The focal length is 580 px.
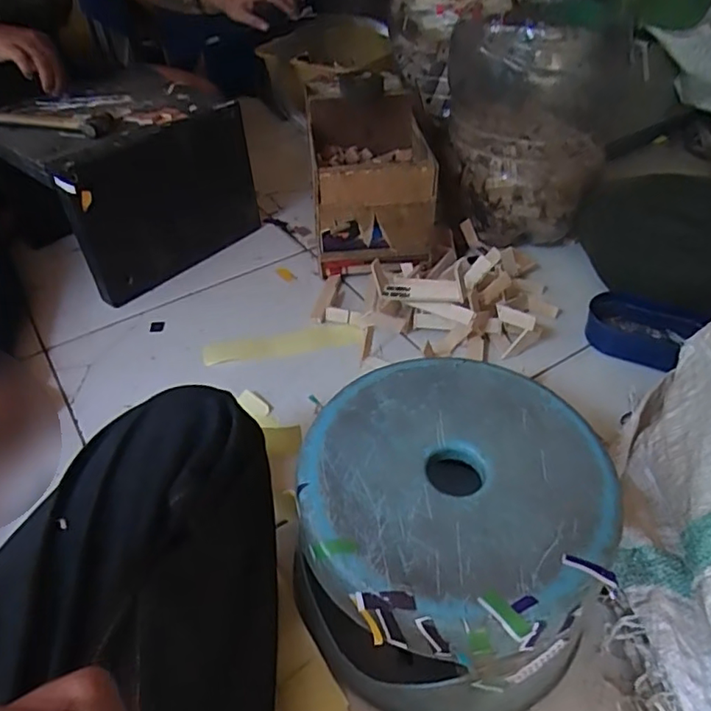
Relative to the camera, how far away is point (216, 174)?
34.29 inches

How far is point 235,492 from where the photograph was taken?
16.38 inches

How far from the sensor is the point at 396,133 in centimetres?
84.4

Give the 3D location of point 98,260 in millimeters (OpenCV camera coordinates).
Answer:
(-353, -131, 798)

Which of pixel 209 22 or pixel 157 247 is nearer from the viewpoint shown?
pixel 157 247

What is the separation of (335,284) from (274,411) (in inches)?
9.23

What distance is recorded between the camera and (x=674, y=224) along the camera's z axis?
709mm

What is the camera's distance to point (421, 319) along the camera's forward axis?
2.436 ft

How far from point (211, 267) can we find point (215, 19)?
55.8 cm

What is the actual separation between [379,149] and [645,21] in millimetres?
496

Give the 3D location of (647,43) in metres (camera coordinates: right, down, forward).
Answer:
(0.466, -0.499, 0.926)

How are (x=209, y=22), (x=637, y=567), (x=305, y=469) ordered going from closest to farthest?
1. (x=305, y=469)
2. (x=637, y=567)
3. (x=209, y=22)

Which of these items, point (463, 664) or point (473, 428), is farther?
point (473, 428)

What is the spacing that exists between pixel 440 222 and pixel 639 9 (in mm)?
466

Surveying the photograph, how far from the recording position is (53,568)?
371mm

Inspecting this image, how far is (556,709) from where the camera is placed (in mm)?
447

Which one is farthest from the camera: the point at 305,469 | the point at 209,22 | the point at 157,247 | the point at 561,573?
the point at 209,22

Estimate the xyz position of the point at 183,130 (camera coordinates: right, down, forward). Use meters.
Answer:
(-0.227, -0.297, 0.767)

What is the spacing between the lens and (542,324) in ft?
2.478

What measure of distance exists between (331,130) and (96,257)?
0.374 metres

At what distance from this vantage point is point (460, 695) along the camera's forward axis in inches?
15.56

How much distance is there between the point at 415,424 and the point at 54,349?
534 mm

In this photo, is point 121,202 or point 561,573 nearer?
point 561,573
